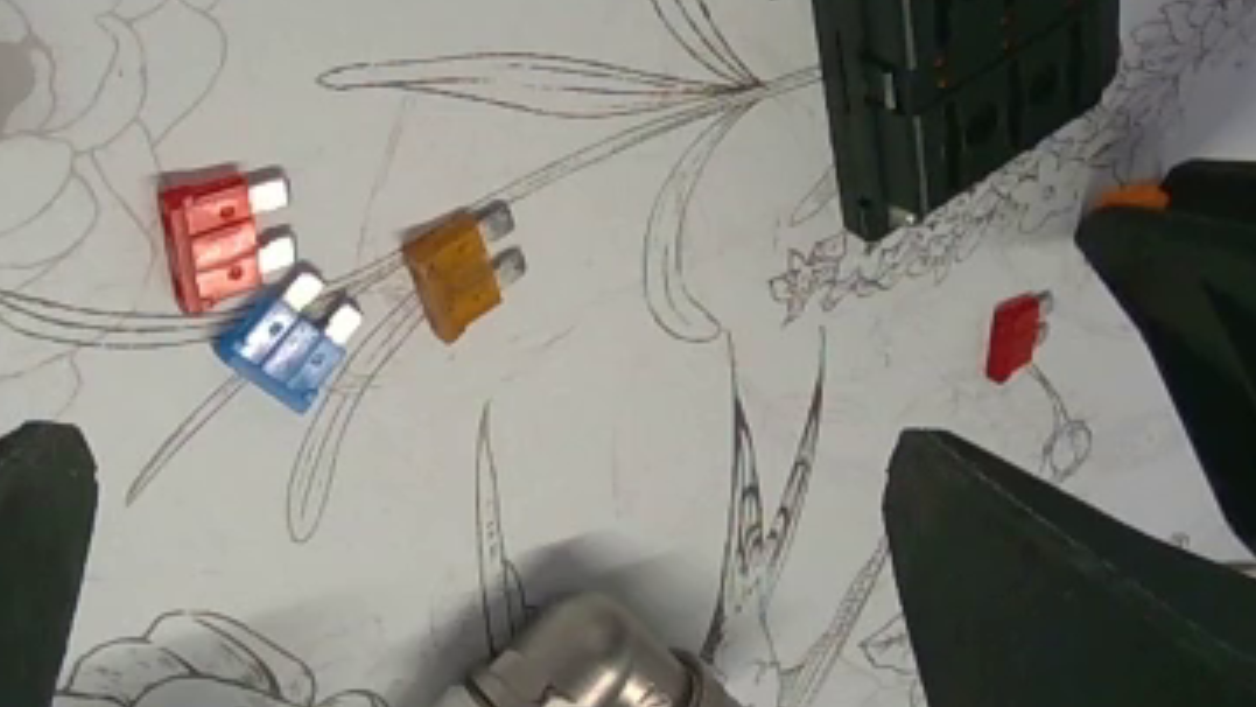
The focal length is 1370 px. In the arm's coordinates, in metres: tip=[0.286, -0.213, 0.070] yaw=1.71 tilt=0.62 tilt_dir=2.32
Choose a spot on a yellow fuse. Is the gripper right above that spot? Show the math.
Yellow fuse: at (456, 274)
Spot straight below the gripper: (239, 223)
Offset right in the image: about 0.035 m
Offset up in the image: about -0.019 m
Image right, in the arm's axes = (cos(yaw), sin(yaw)) = (cos(1.71), sin(1.71)) = (-0.139, 0.990)
Image up, in the arm's axes = (-sin(yaw), cos(yaw)) = (-0.990, -0.139)
Move = offset right * image right + offset up * image up = 0.035 * (-0.139, 0.990) + (-0.019) * (-0.990, -0.139) = (0.014, 0.037) m
New position = tip + move = (0.286, -0.213) + (0.014, 0.037) = (0.300, -0.176) m
Distance to move = sqrt(0.014^2 + 0.037^2) = 0.040 m
Lined up (within 0.02 m)? 0.040 >= 0.02, so no
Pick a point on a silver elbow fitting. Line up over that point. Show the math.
Silver elbow fitting: at (589, 670)
Spot straight below the gripper: (239, 223)
Offset right in the image: about 0.054 m
Offset up in the image: about -0.105 m
Image right, in the arm's axes = (cos(yaw), sin(yaw)) = (cos(1.71), sin(1.71)) = (-0.139, 0.990)
Image up, in the arm's axes = (-sin(yaw), cos(yaw)) = (-0.990, -0.139)
Move = offset right * image right + offset up * image up = 0.054 * (-0.139, 0.990) + (-0.105) * (-0.990, -0.139) = (0.096, 0.068) m
New position = tip + move = (0.286, -0.213) + (0.096, 0.068) = (0.382, -0.145) m
Distance to move = sqrt(0.096^2 + 0.068^2) = 0.118 m
Lined up already (within 0.02 m)? 0.118 >= 0.02, so no
